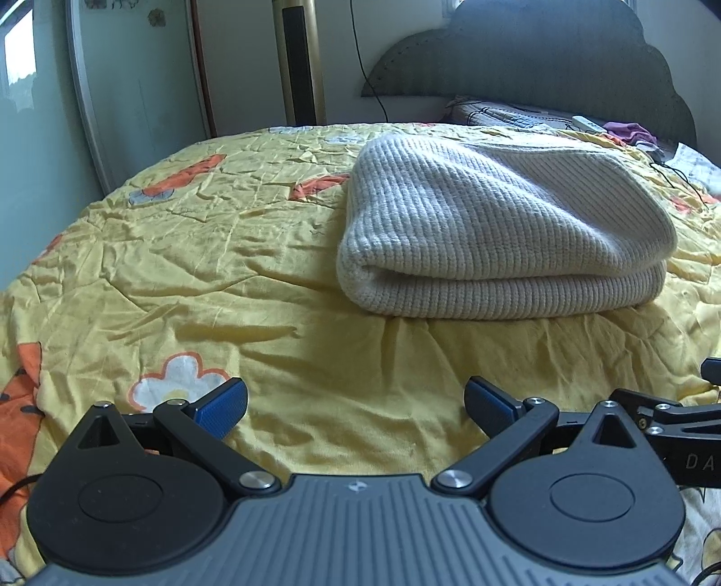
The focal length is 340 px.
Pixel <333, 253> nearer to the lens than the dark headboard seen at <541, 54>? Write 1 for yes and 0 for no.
1

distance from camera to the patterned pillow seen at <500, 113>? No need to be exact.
94 cm

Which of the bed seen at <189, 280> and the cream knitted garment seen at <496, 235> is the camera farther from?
The bed

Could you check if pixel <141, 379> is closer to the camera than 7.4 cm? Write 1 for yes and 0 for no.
0

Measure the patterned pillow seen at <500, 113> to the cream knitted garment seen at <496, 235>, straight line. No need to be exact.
105 cm

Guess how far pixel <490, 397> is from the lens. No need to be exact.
11 cm

